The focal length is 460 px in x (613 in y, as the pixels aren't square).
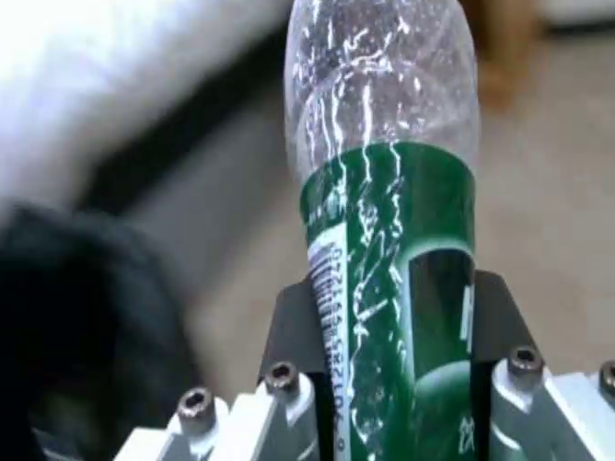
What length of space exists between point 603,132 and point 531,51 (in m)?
0.309

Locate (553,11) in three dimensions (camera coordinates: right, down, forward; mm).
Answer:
(655, -438, 1139)

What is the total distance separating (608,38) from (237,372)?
3.559 ft

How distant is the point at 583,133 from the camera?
33.80 inches

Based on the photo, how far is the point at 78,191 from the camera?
0.750m

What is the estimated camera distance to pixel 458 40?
12.1 cm

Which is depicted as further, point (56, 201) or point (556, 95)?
point (556, 95)

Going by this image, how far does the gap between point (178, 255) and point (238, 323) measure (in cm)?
15.9

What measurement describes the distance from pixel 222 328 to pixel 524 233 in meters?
0.559

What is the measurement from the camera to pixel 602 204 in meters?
0.709

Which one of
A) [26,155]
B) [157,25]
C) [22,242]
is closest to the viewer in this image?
[22,242]

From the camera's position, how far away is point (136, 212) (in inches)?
33.36

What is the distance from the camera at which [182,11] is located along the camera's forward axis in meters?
0.816

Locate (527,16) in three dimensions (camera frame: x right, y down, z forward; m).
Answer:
(0.527, -0.388, 1.036)

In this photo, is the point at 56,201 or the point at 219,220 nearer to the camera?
the point at 56,201

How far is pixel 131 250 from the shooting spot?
313mm

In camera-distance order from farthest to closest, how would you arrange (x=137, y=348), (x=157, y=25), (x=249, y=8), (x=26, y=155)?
(x=249, y=8)
(x=157, y=25)
(x=26, y=155)
(x=137, y=348)

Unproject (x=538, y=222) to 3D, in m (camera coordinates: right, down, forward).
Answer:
(0.396, -0.011, 0.742)

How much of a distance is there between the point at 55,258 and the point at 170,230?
21.15 inches

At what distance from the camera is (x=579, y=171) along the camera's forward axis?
787 mm

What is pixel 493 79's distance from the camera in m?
1.005

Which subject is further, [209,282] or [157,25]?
[209,282]

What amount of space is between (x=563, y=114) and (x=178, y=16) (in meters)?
0.792
